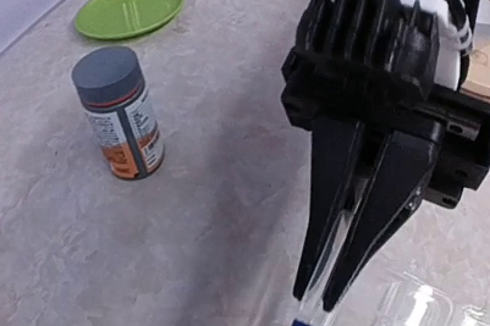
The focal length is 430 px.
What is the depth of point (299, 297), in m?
0.173
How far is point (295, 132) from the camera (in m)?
0.388
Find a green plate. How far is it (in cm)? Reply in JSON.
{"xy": [127, 11], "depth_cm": 53.7}
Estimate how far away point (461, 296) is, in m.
0.279
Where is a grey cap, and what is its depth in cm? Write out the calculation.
Location: (108, 73)
Edge pixels: (76, 86), (138, 63)
Size in the image = sqrt((138 - 76)^2 + (86 - 63)^2) = 66 px
True size: about 4.7 cm
Depth = focal length * true size / size in the image = 430 * 4.7 / 66 = 30.6 cm
